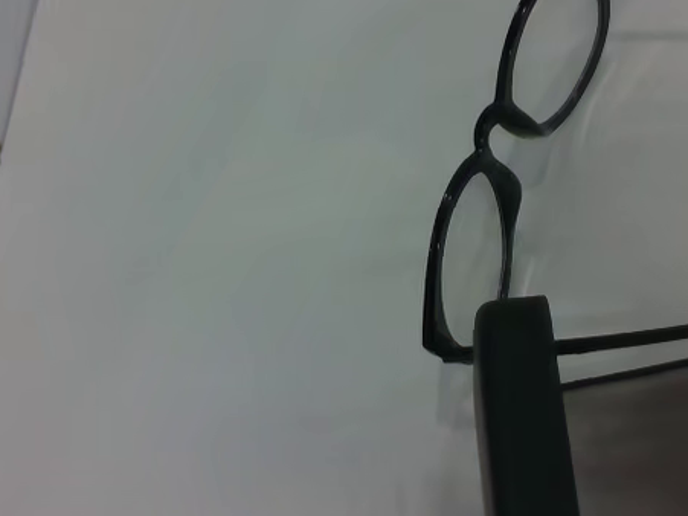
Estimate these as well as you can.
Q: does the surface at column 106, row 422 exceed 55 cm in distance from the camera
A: no
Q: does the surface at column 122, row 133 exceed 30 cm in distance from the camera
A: yes
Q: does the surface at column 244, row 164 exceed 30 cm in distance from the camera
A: yes
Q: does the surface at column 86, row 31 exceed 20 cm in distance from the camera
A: yes
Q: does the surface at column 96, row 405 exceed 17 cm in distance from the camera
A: yes
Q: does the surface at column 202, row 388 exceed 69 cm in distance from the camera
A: no
